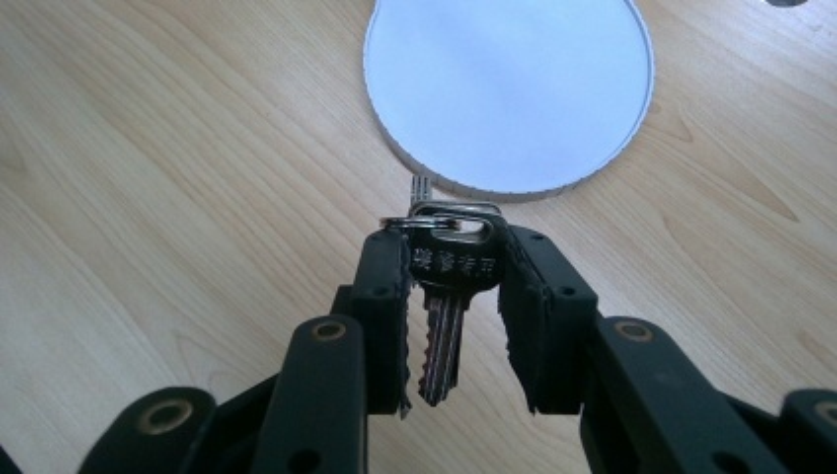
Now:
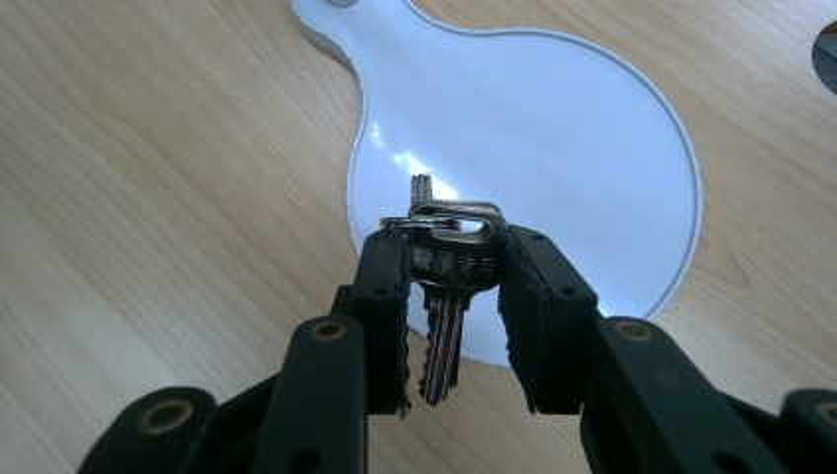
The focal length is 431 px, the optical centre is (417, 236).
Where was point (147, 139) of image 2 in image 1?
[183, 22]
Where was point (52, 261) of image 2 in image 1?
[93, 122]
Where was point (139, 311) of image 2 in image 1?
[174, 162]
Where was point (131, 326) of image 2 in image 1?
[166, 175]
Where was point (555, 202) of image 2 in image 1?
[536, 69]
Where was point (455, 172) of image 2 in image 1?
[453, 46]
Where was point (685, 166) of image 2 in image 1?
[640, 43]
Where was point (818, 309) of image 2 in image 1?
[745, 158]
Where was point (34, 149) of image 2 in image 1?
[78, 28]
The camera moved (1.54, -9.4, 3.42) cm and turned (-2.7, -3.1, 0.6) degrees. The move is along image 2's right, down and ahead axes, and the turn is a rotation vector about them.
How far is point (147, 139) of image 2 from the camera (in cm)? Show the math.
Match in image 1: (183, 22)
Lens distortion: small
Corrected for the turn = (183, 22) rotated by (2.7, 3.1, -0.6) degrees = (205, 5)
Parallax in y = 5 - 139 = -134 px
Pixels from centre = 5 - 236 = -231 px
Depth = (focal length * move down - pixels from centre * move ahead) / parallax = (431 * (-9.4) - (-231) * 3.42) / (-134) = (-4051.4 - (-790.02)) / (-134) = -3261.38 / (-134) = 24.3 cm
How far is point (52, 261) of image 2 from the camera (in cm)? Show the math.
Match in image 1: (93, 122)
Lens distortion: small
Corrected for the turn = (93, 122) rotated by (2.7, 3.1, -0.6) degrees = (123, 108)
Parallax in y = 108 - 261 = -153 px
Pixels from centre = 108 - 236 = -128 px
Depth = (focal length * move down - pixels from centre * move ahead) / parallax = (431 * (-9.4) - (-128) * 3.42) / (-153) = (-4051.4 - (-437.76)) / (-153) = -3613.64 / (-153) = 23.6 cm
